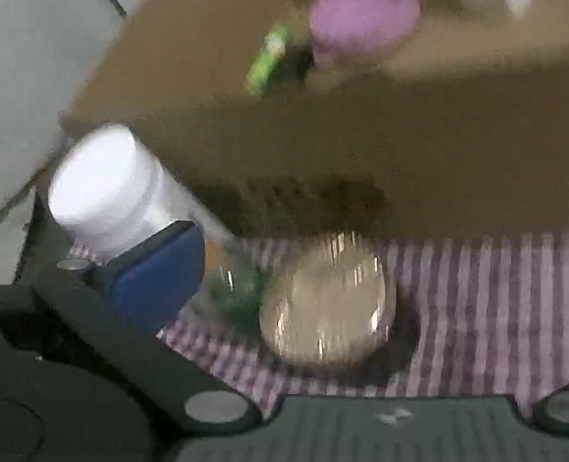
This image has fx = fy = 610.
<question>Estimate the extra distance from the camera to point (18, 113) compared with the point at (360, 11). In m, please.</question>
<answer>0.905 metres</answer>
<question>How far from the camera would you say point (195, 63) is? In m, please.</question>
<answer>0.335 metres</answer>
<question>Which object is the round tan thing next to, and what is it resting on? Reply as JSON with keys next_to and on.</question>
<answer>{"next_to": "white-capped bottle", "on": "striped cloth"}</answer>
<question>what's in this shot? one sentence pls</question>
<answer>A blurry close-up of a gripper over a striped cloth, with a white-capped clear bottle, a round tan object and a cardboard box in view.</answer>
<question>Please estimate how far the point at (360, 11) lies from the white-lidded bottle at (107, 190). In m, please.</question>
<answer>0.204 metres</answer>
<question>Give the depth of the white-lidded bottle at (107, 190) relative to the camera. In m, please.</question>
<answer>0.217 metres</answer>
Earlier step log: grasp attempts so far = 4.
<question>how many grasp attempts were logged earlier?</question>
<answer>The log shows 4 grasp attempts.</answer>
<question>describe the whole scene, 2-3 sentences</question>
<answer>Dark gripper parts fill the bottom and lower left of a motion-blurred view. Past them, a clear bottle with a white cap and a round, shiny tan object sit on a purple-and-white striped cloth. Behind is a brown cardboard box with a pinkish-purple item and a small green item in it.</answer>
